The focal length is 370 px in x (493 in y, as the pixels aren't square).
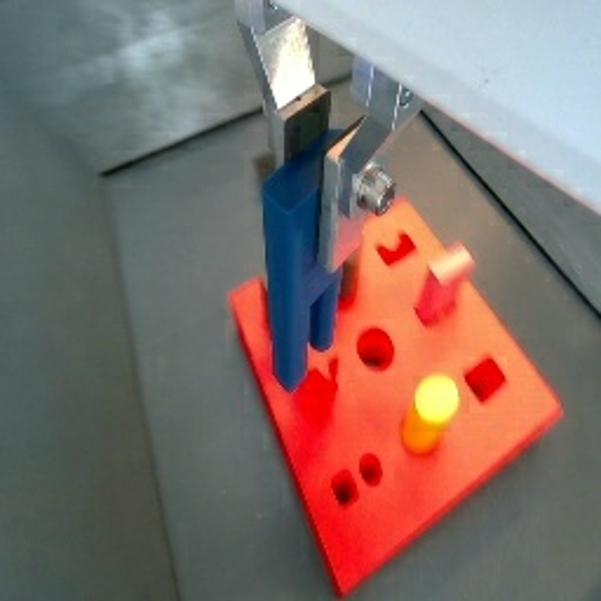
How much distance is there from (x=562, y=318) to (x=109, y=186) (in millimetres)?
614

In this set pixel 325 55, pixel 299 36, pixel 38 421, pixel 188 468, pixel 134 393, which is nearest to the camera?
pixel 299 36

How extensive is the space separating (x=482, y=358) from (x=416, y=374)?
0.216 feet

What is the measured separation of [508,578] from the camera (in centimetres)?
30.9

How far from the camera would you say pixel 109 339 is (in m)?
0.396

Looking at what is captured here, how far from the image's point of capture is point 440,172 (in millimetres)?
536

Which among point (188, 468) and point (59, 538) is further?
point (188, 468)

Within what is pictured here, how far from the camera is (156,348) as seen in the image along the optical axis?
0.419 m

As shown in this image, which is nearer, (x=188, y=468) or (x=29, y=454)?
(x=29, y=454)

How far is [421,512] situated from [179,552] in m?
0.210

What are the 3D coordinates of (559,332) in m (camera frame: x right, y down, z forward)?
(0.302, 0.025, 0.413)

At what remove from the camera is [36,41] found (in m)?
0.505

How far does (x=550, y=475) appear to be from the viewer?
344 millimetres

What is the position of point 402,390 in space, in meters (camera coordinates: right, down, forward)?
(0.099, 0.060, 0.334)

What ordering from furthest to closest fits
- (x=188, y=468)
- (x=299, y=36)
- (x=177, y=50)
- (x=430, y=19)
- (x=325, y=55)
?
(x=325, y=55) > (x=177, y=50) > (x=188, y=468) > (x=299, y=36) > (x=430, y=19)

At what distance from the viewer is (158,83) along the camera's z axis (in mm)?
556

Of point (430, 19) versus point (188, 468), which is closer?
point (430, 19)

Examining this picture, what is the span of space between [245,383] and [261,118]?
36.1cm

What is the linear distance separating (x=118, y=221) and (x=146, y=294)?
11.5cm

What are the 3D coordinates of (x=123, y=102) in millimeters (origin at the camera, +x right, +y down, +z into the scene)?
(-254, -226, 545)

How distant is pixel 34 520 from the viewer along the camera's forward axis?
26.0 centimetres

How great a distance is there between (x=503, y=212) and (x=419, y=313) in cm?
23.1

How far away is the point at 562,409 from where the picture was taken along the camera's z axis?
14.65 inches
